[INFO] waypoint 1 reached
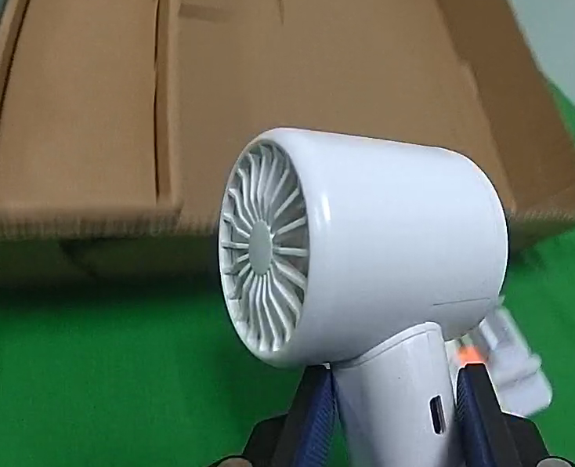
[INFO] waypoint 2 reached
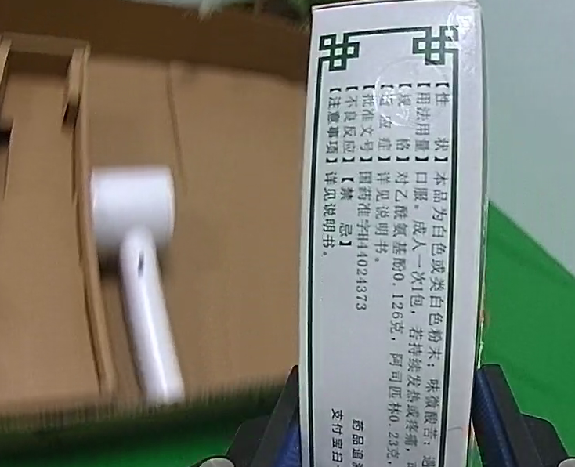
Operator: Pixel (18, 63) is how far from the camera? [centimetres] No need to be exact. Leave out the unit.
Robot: 32
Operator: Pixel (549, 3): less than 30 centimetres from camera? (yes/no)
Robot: no
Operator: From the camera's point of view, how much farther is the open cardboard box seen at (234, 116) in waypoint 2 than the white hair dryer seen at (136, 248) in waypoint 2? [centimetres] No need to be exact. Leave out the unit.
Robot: 18
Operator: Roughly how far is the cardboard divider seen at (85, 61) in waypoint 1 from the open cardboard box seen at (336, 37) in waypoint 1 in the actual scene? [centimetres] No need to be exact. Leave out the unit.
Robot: 19
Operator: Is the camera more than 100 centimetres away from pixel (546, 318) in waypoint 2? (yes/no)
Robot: no
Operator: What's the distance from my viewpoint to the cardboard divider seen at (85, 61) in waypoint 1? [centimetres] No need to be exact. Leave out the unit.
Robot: 20
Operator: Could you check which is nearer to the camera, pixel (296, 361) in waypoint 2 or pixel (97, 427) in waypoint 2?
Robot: pixel (97, 427) in waypoint 2
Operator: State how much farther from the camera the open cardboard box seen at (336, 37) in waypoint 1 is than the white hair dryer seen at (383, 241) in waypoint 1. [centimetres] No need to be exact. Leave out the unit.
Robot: 23
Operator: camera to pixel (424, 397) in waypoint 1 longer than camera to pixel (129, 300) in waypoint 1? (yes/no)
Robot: no
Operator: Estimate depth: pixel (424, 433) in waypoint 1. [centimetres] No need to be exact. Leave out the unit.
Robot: 10
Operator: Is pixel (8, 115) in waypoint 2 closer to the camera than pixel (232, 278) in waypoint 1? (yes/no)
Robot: no
